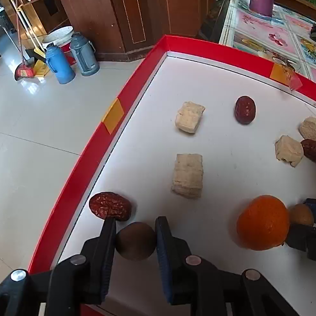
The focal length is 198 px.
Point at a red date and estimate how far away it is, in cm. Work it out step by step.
Position in the image: (110, 205)
Opposite edges: (88, 203), (132, 208)
Span in pixels = sqrt((132 - 88)^2 + (208 - 203)^2) = 44 px
Physical span ≈ 3.0 cm
Distance from the camera = focal length * physical span / span in pixels = 198 * 3.0 / 44 = 13.5 cm
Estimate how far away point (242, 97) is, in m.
0.143
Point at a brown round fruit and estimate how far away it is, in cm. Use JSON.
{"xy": [136, 241], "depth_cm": 10.4}
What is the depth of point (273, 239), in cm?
8.4
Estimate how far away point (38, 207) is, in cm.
100.3
